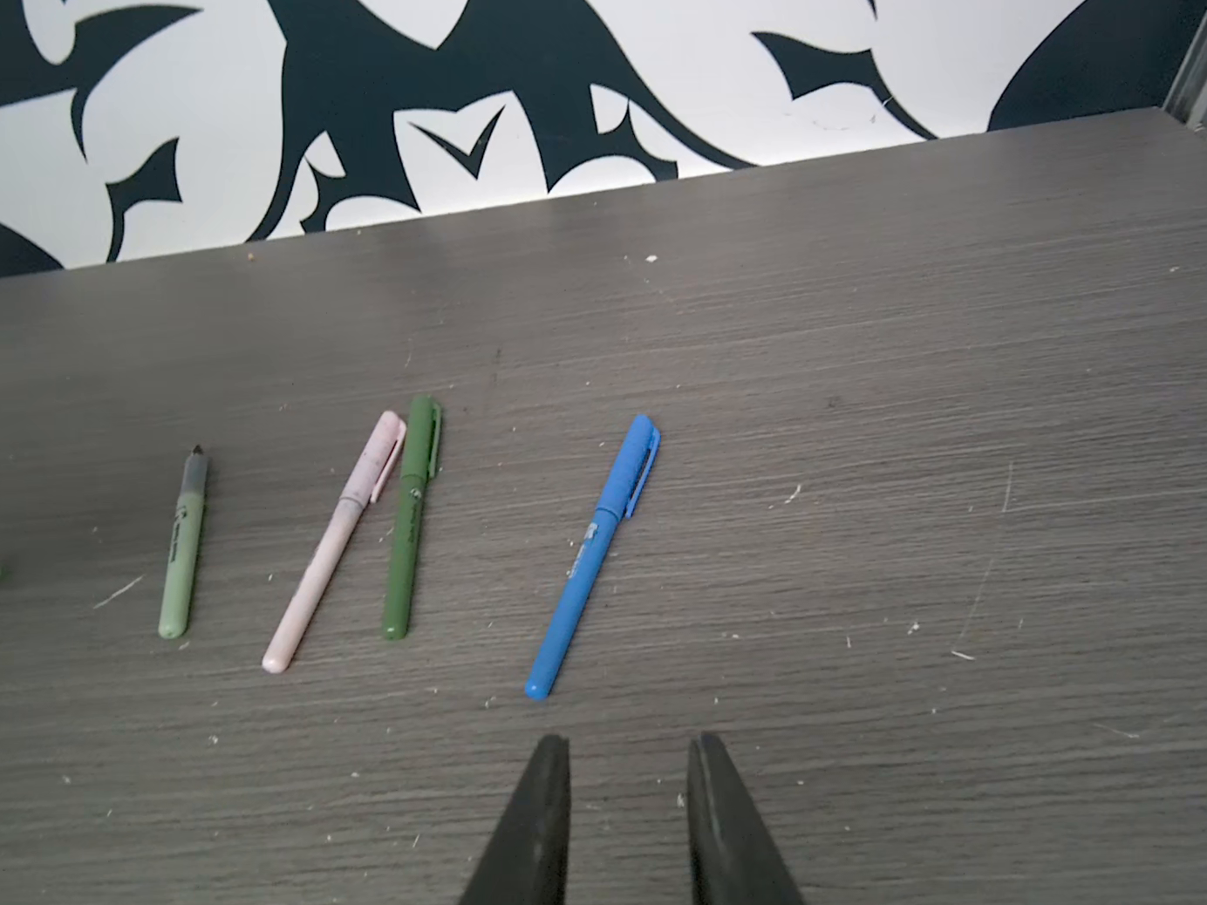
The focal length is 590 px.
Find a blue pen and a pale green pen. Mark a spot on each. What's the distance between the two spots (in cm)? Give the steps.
Blue pen: pixel (637, 455), depth ≈ 29.4 cm
Pale green pen: pixel (190, 506), depth ≈ 32.0 cm
Offset across the image ≈ 24.5 cm
Depth offset = 32.0 − 29.4 = 2.6 cm
Distance = √(offset across the image² + depth offset²) = √(24.5² + 2.6²) = 24.6 cm
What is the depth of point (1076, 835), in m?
0.183
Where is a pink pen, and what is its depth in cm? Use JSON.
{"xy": [370, 473], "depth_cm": 31.5}
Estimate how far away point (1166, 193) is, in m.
0.384
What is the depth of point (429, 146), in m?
0.518
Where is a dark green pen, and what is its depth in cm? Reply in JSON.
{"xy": [422, 415], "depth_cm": 33.7}
